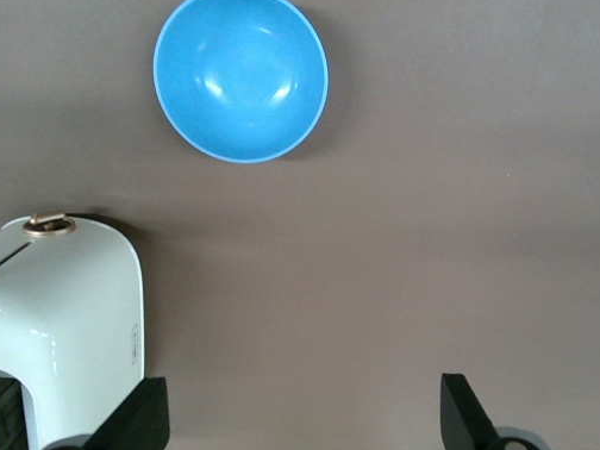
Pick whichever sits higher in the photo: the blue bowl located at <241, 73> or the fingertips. The blue bowl located at <241, 73>
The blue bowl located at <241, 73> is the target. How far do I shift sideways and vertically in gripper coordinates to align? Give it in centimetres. Left: 7.2 centimetres, up: 15.9 centimetres
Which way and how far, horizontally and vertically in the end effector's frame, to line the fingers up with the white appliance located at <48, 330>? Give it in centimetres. Left: 18.8 centimetres, down: 3.4 centimetres
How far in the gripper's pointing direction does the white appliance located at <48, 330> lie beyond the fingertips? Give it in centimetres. 14.8 centimetres
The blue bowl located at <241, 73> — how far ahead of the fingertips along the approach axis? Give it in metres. 0.247 metres
